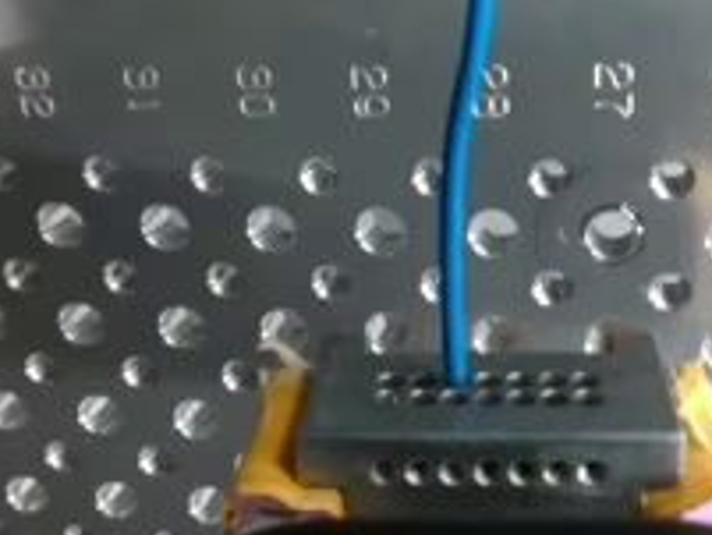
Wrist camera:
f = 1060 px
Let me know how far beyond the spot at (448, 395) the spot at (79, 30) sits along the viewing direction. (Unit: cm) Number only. 7.0
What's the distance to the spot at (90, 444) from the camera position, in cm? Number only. 22.2
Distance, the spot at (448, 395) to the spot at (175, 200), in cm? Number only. 9.3
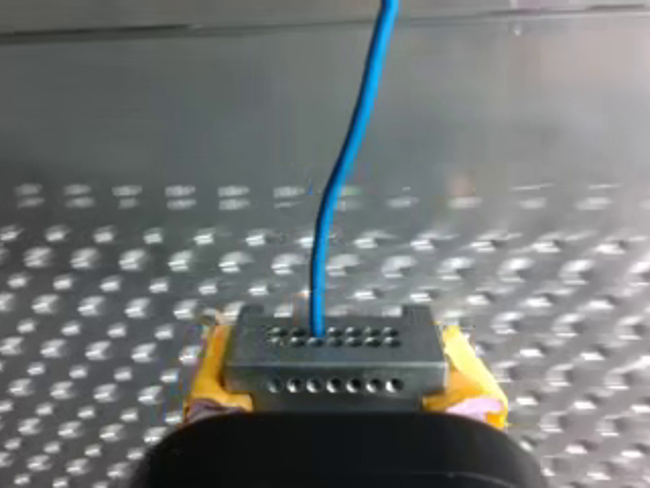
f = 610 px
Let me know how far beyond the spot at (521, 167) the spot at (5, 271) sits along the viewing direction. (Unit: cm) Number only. 4.8
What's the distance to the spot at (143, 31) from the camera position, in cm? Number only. 20.2
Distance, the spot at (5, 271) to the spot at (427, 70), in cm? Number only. 18.0
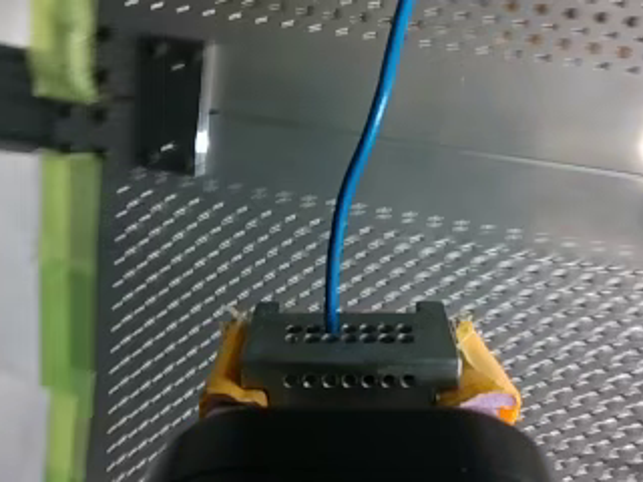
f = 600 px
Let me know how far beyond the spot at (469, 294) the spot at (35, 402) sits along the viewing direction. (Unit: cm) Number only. 9.8
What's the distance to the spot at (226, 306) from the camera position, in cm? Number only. 50.8
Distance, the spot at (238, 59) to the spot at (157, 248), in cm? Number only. 16.7
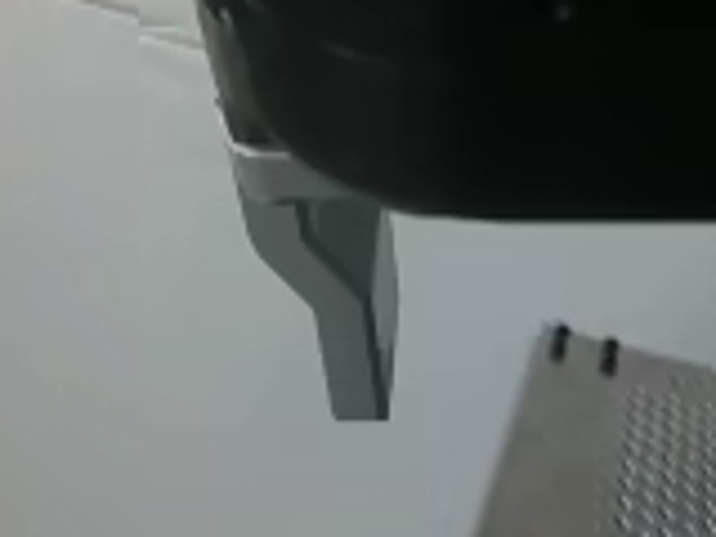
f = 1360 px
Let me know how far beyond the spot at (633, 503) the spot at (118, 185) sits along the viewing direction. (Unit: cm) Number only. 73.6
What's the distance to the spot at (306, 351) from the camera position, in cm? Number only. 135.8
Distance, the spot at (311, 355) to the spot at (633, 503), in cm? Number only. 76.3
